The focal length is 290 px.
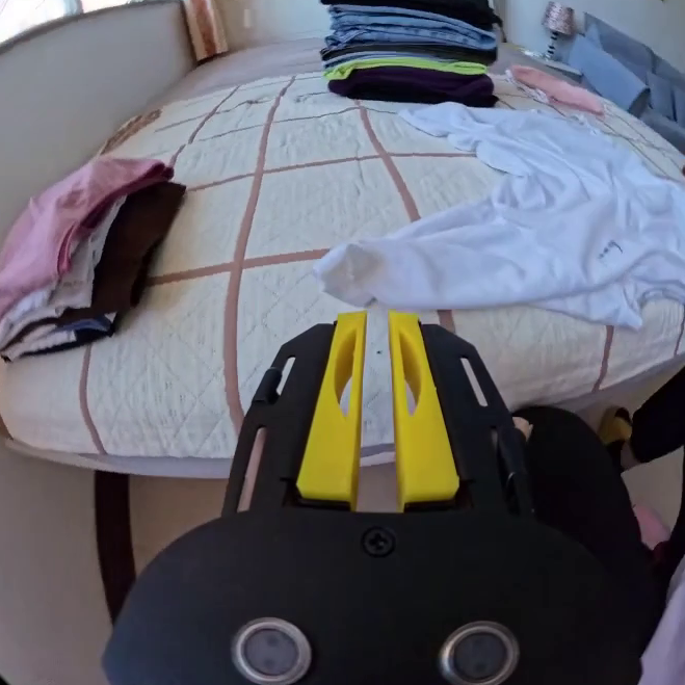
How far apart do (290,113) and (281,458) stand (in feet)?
2.073

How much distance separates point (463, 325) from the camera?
0.232 metres

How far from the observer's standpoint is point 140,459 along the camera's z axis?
0.260 metres

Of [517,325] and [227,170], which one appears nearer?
[517,325]

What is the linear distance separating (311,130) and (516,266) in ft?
1.338

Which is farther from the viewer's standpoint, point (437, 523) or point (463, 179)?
point (463, 179)

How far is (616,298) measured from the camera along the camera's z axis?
219 millimetres

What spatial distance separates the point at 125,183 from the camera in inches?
10.20

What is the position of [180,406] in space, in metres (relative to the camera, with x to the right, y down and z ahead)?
(-0.146, 0.059, 0.240)

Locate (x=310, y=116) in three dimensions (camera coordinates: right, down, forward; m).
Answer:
(-0.070, -0.423, 0.448)

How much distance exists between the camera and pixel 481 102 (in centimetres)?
45.0

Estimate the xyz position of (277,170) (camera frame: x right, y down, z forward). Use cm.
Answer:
(-9.7, -23.9, 36.3)

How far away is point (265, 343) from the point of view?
0.242 m

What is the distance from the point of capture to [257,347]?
24.1 centimetres

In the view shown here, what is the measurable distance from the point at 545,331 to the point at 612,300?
100 mm

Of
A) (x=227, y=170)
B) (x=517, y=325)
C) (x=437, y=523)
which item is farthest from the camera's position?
(x=227, y=170)

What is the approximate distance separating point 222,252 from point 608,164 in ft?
2.179

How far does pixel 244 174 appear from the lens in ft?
1.216

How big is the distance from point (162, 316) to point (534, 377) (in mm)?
361

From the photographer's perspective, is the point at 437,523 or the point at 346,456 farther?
the point at 346,456

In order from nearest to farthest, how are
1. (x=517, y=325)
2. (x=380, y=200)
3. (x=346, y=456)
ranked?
(x=346, y=456) → (x=517, y=325) → (x=380, y=200)

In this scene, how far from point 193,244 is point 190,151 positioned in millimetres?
316

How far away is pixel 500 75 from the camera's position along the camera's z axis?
61.8 centimetres
